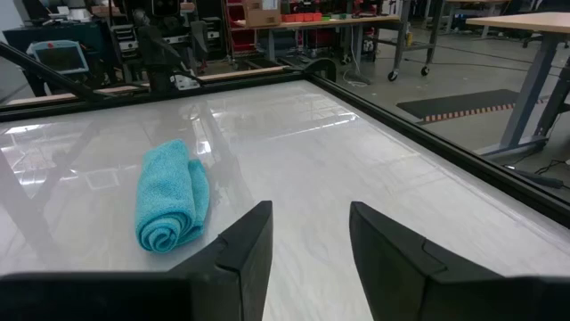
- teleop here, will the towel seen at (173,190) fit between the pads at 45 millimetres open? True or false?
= false
